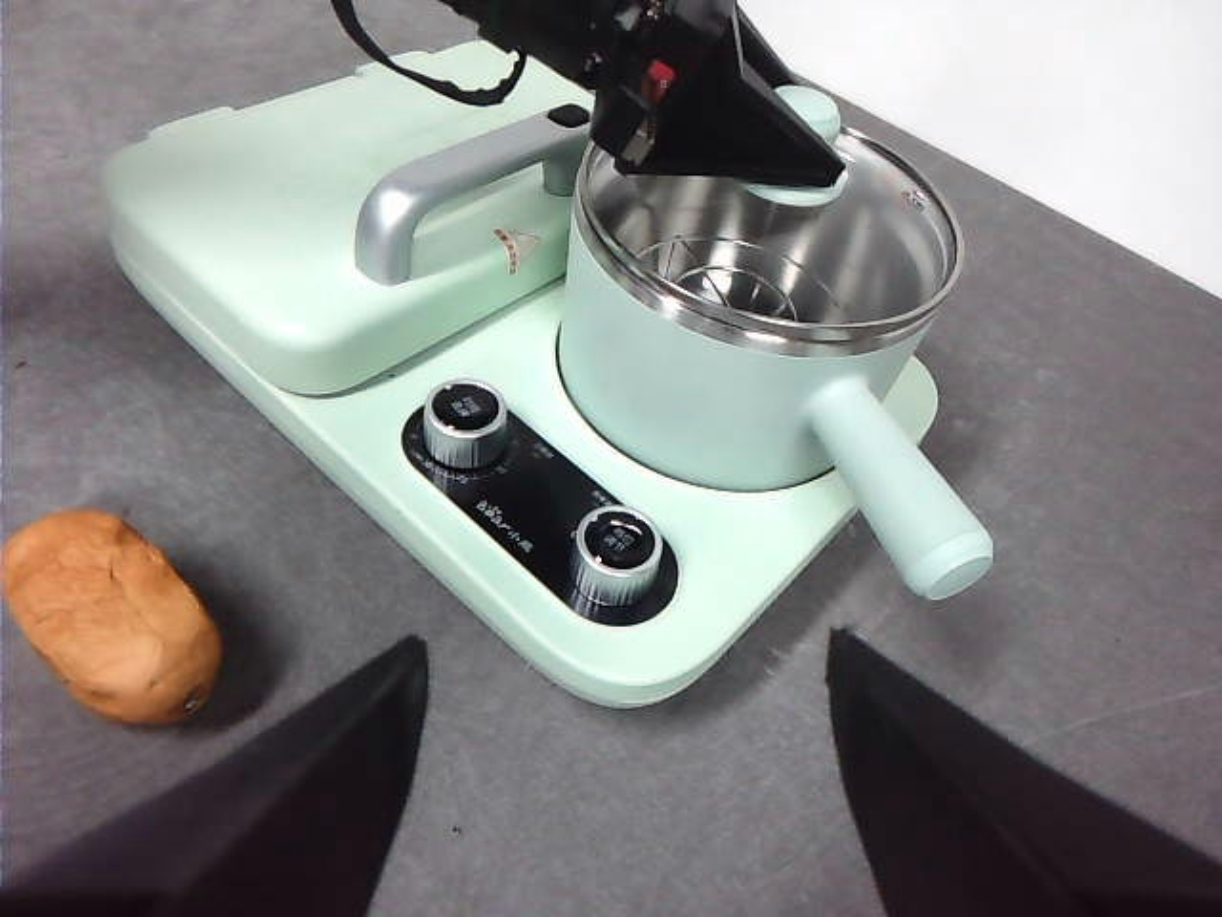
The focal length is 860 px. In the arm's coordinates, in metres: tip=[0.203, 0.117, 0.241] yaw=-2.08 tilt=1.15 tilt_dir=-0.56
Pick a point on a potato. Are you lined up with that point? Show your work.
Potato: at (109, 616)
Spot straight below the gripper: below the image
Offset right in the image: about -0.159 m
Offset up in the image: about 0.105 m
Image right, in the arm's axes = (cos(yaw), sin(yaw)) = (cos(-2.08), sin(-2.08)) = (-0.487, -0.873)
Image up, in the arm's axes = (-sin(yaw), cos(yaw)) = (0.873, -0.487)
Move = offset right * image right + offset up * image up = -0.159 * (-0.487, -0.873) + 0.105 * (0.873, -0.487) = (0.169, 0.088) m
New position = tip + move = (0.203, 0.117) + (0.169, 0.088) = (0.372, 0.205) m
Length of the move = sqrt(0.169^2 + 0.088^2) = 0.191 m
Lined up (within 0.02 m)? 0.191 >= 0.02, so no
